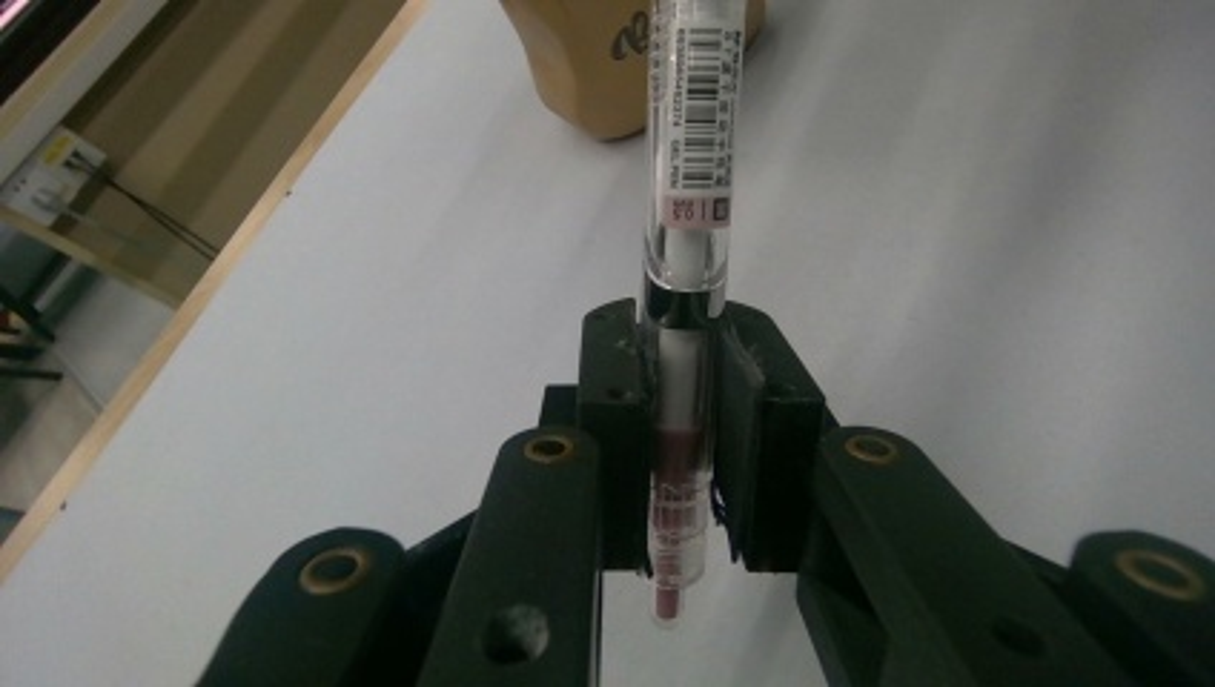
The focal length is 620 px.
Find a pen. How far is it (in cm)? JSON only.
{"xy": [689, 47], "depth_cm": 7.6}
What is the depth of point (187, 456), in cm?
27.9
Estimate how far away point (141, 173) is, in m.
1.183
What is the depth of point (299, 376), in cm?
26.1
